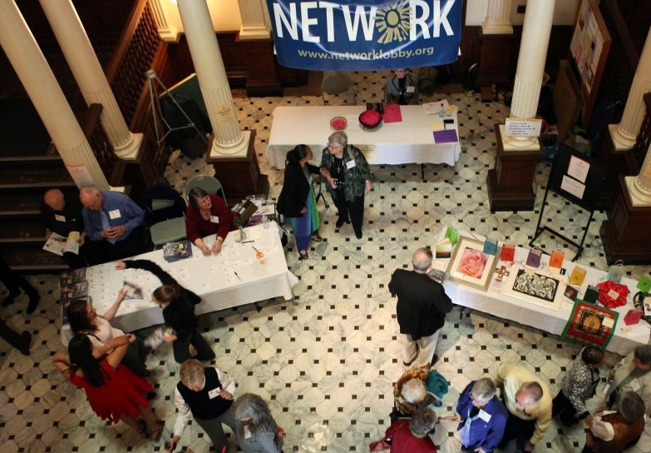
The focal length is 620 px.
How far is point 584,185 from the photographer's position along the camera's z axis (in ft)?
21.4

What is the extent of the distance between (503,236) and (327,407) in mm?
3137

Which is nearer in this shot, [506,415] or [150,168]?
[506,415]

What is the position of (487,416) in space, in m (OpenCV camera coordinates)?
(1.33, 1.55, 5.04)

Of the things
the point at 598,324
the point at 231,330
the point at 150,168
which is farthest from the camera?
the point at 150,168

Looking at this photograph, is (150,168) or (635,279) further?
(150,168)

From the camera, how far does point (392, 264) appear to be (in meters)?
7.60

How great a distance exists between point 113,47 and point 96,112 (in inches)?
108

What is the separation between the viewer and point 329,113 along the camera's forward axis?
28.0 ft

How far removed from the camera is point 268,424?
497 centimetres

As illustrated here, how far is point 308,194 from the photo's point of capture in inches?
282

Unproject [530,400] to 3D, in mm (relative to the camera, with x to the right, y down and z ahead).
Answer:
(1594, 1351, 4776)

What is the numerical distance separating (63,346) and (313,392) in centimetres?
295

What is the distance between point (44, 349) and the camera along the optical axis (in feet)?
23.9

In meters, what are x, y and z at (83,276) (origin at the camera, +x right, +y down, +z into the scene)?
(-2.64, 0.55, 6.82)

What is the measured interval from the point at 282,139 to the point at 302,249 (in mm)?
1592

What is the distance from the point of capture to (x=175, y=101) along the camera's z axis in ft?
28.9

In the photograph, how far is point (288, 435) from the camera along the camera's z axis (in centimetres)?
627

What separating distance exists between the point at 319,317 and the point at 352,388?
0.98 m

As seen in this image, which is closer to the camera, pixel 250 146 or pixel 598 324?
pixel 598 324

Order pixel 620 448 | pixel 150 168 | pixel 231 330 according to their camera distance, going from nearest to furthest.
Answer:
1. pixel 620 448
2. pixel 231 330
3. pixel 150 168

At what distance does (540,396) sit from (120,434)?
422 cm

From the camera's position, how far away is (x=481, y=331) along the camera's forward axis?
22.6 ft
